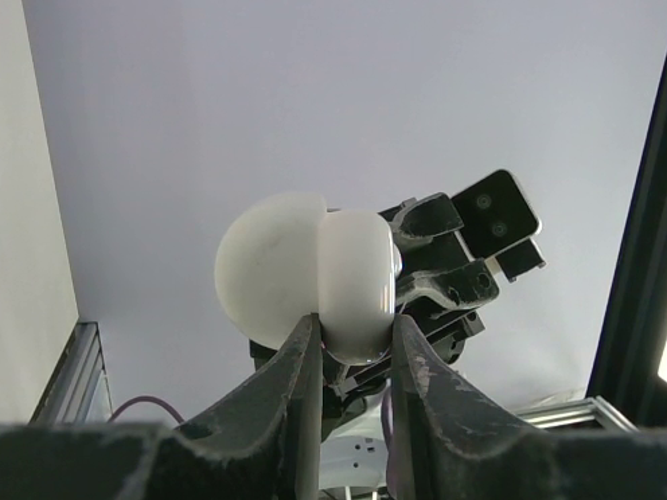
Of the point at column 136, row 313 and the point at column 443, row 229, the more remote from the camera is the point at column 136, row 313.
The distance separating the point at column 390, row 6 and the point at column 217, row 55 is roughly 9.5 in.
distance from the point at column 523, row 116 to the point at column 45, row 265 is roughly 27.1 in
In this photo, of the point at column 523, row 116 and the point at column 45, row 265, the more distant one is the point at column 523, row 116.
The distance from the camera to the point at column 217, row 55 is 26.8 in.
From the camera's viewpoint, the farther of the point at column 57, row 433 and the point at column 390, row 6 is the point at column 390, row 6.
